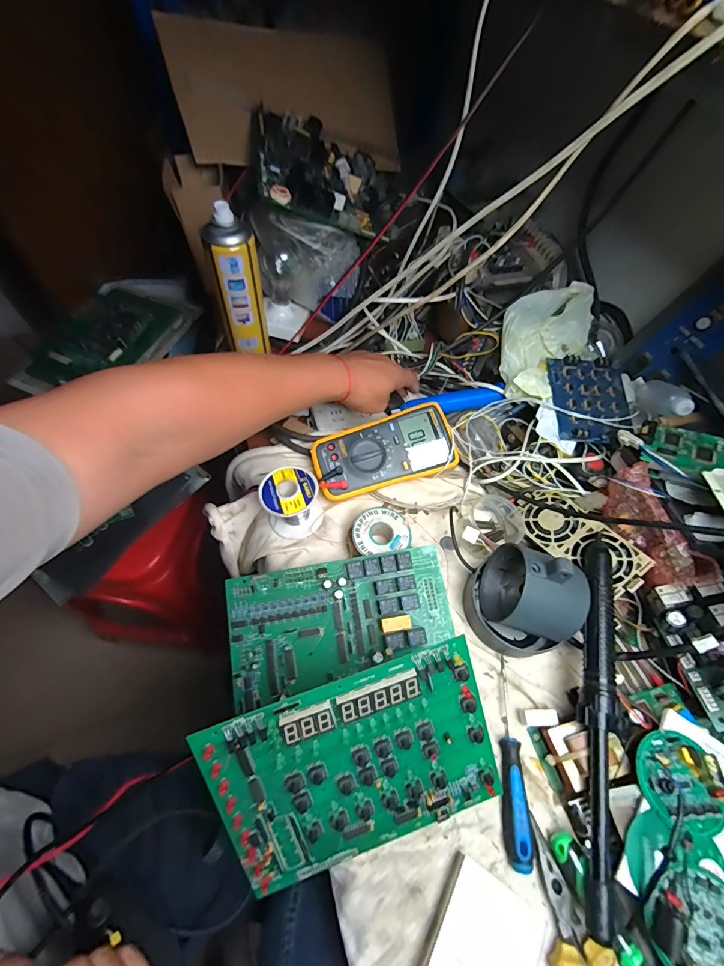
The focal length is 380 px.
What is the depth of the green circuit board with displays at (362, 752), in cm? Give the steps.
Opposite edges: (220, 817), (483, 710)
Actual span across the line of sight ≈ 22.4 cm
Span in pixels = √((483 - 220)² + (817 - 710)²) = 284 px
Distance = focal length × actual span / span in pixels = 380 × 22.4 / 284 = 30.0 cm
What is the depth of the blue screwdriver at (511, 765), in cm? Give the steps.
Opposite edges: (500, 659), (530, 873)
Actual span across the line of sight ≈ 20.3 cm
Span in pixels = √((530 - 500)² + (873 - 659)²) = 216 px
Distance = focal length × actual span / span in pixels = 380 × 20.3 / 216 = 35.7 cm
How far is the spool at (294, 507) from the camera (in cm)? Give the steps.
Opposite edges: (290, 466), (290, 540)
Actual span across the line of sight ≈ 8.6 cm
Span in pixels = 540 - 466 = 74 px
Distance = focal length × actual span / span in pixels = 380 × 8.6 / 74 = 44.2 cm
